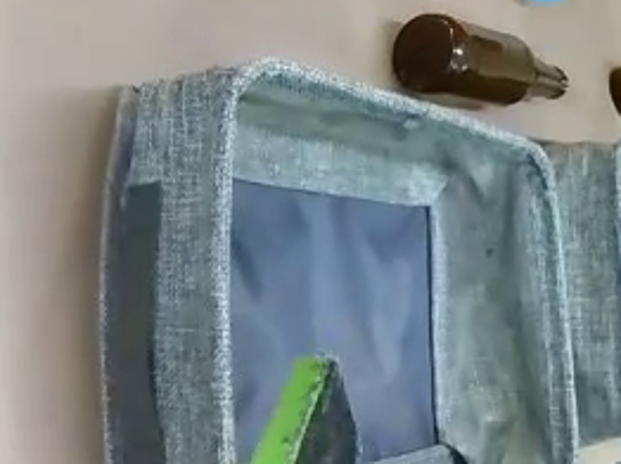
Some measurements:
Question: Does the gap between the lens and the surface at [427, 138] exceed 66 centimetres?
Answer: no

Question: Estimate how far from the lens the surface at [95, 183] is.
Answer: about 38.2 centimetres

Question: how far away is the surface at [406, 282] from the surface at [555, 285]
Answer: about 9.4 centimetres

